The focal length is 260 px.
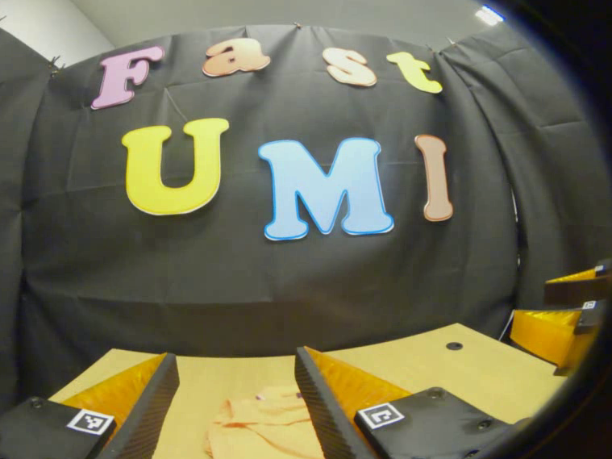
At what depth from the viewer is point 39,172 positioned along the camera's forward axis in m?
0.512

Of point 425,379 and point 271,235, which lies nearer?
point 425,379

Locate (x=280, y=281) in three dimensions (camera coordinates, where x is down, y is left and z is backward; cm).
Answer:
(14.9, 6.3, -64.6)

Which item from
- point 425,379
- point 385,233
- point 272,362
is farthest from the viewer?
point 385,233

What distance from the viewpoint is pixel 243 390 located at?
43.7 centimetres

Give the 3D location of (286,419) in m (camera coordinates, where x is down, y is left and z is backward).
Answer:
(0.381, 0.003, -0.346)

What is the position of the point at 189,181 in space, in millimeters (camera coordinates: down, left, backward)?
(-154, 315, -646)

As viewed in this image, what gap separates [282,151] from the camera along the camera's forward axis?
686 millimetres

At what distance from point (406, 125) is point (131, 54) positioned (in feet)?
3.622

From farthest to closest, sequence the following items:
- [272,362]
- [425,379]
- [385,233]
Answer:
[385,233], [272,362], [425,379]

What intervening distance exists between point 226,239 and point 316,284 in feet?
0.884

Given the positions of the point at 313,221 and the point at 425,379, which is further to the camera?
the point at 313,221

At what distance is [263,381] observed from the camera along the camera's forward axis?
1.572 ft

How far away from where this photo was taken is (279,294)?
641mm

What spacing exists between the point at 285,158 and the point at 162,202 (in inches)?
14.36

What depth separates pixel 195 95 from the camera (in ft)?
2.221

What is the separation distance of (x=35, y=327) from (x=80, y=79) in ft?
3.823

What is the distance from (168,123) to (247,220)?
1.425 ft

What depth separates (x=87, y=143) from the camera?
57.5cm

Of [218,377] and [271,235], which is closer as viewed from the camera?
[218,377]

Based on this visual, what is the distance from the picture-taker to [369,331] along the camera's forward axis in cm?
67.9

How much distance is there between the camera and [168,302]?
0.580 meters

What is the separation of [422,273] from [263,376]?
20.86 inches
